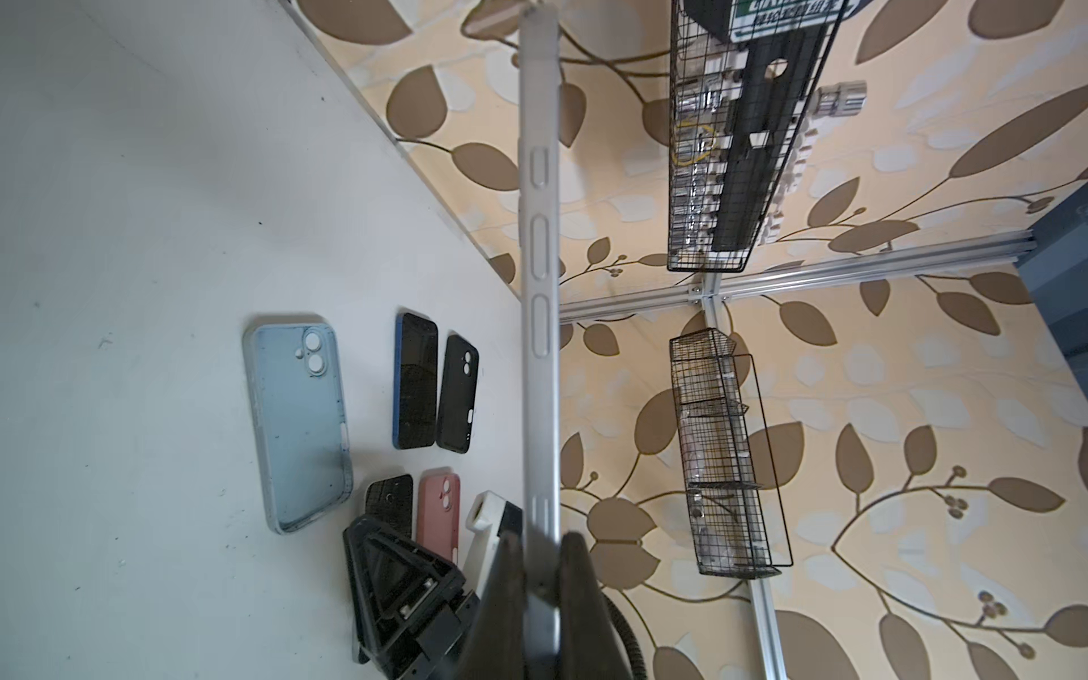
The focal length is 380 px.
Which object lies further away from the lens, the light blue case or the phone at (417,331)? The phone.
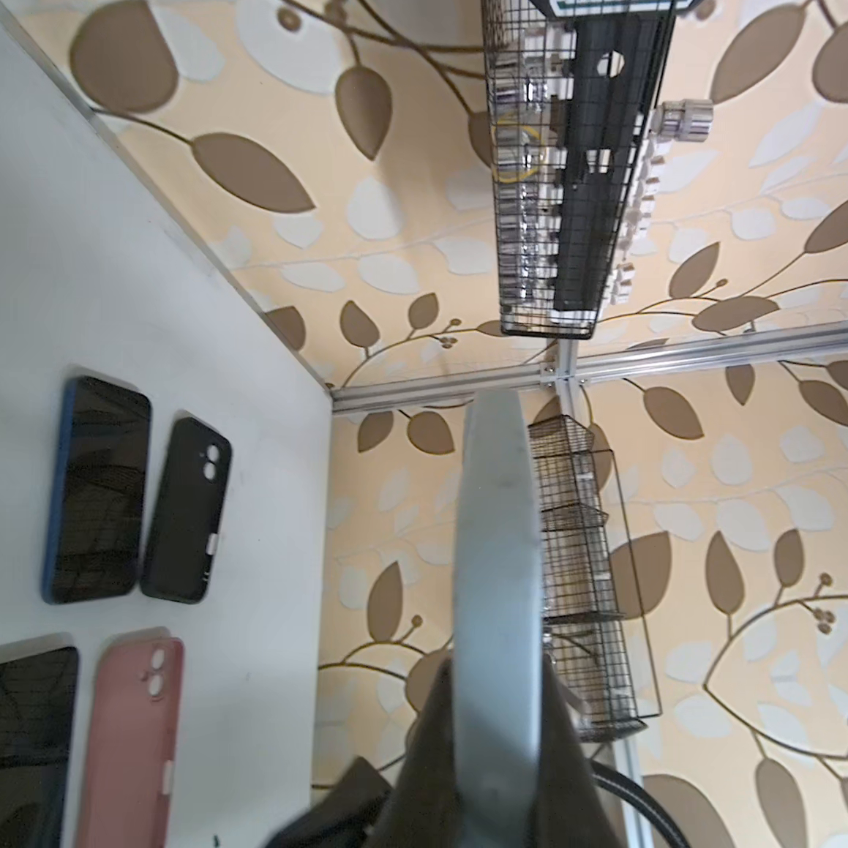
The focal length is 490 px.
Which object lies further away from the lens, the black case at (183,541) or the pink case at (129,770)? The black case.
